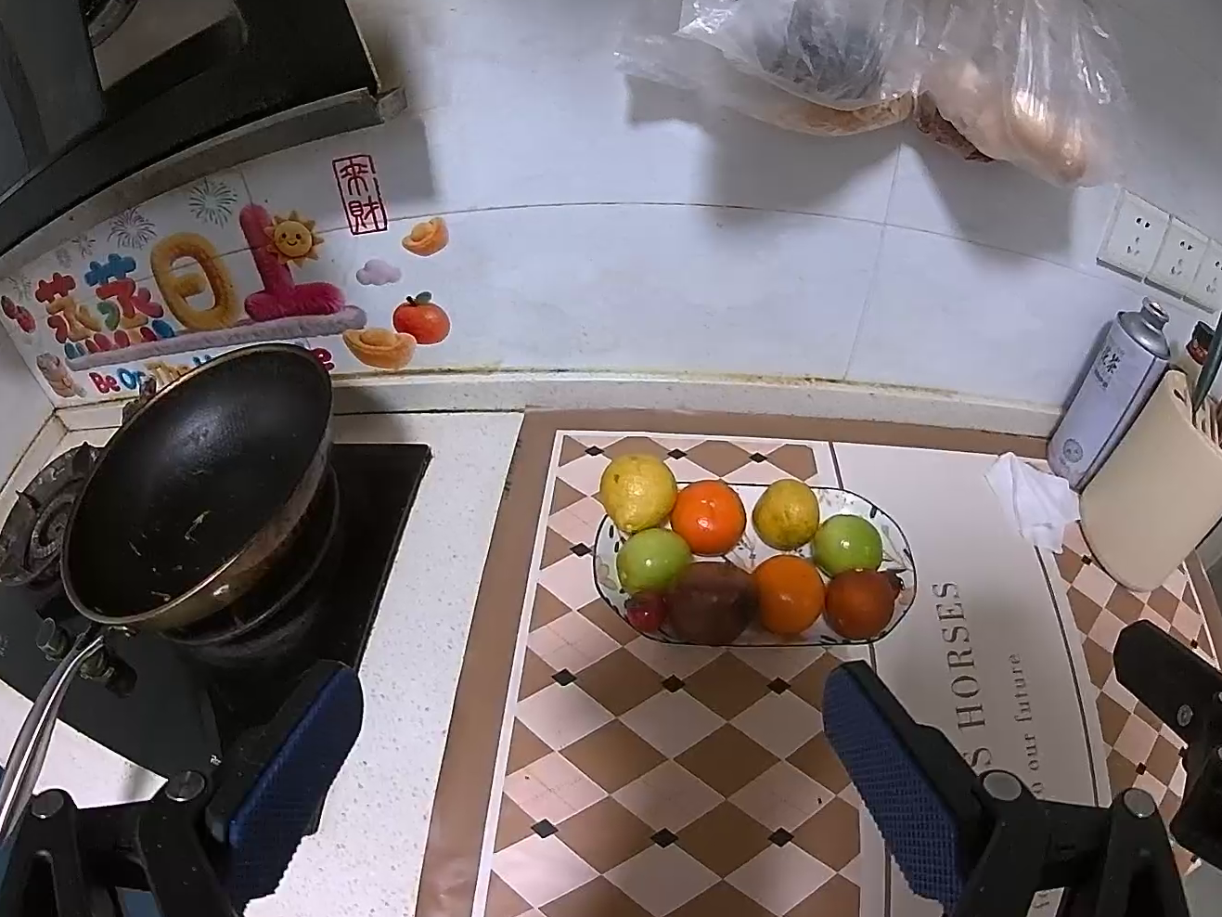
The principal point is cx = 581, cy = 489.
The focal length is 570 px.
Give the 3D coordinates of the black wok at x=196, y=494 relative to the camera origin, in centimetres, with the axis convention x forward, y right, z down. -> (47.5, -39.8, -0.4)
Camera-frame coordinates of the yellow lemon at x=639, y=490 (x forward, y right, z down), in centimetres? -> (43.5, 3.8, -0.6)
